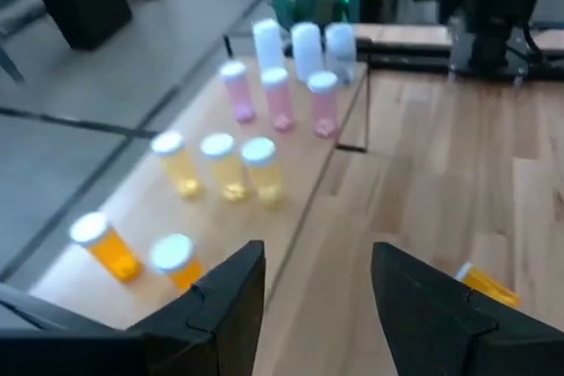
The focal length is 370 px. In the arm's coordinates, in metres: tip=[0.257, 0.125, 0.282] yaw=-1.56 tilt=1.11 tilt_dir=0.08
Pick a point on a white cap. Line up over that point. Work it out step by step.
White cap: pixel (171, 253)
Where the gripper would land: below the picture
Offset right in the picture ≈ -0.099 m
Offset up in the picture ≈ 0.072 m
Picture right, in the arm's axes = (cos(yaw), sin(yaw)) = (cos(-1.56), sin(-1.56)) = (0.011, -1.000)
Picture up, in the arm's axes = (-sin(yaw), cos(yaw)) = (1.000, 0.011)
Move = offset right × picture right + offset up × picture up = -0.099 × (0.011, -1.000) + 0.072 × (1.000, 0.011) = (0.071, 0.100) m
New position = tip + move = (0.257, 0.125) + (0.071, 0.100) = (0.328, 0.225) m
Length of the move = √(0.071² + 0.100²) = 0.123 m
Already lined up (within 0.02 m)? 0.123 ≥ 0.02, so no
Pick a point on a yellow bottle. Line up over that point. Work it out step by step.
Yellow bottle: pixel (92, 233)
Where the gripper would land: below the picture
Offset right in the picture ≈ -0.161 m
Offset up in the picture ≈ 0.094 m
Picture right, in the arm's axes = (cos(yaw), sin(yaw)) = (cos(-1.56), sin(-1.56)) = (0.011, -1.000)
Picture up, in the arm's axes = (-sin(yaw), cos(yaw)) = (1.000, 0.011)
Move = offset right × picture right + offset up × picture up = -0.161 × (0.011, -1.000) + 0.094 × (1.000, 0.011) = (0.092, 0.162) m
New position = tip + move = (0.257, 0.125) + (0.092, 0.162) = (0.349, 0.287) m
Length of the move = √(0.092² + 0.162²) = 0.186 m
Already lined up (within 0.02 m)? 0.186 ≥ 0.02, so no
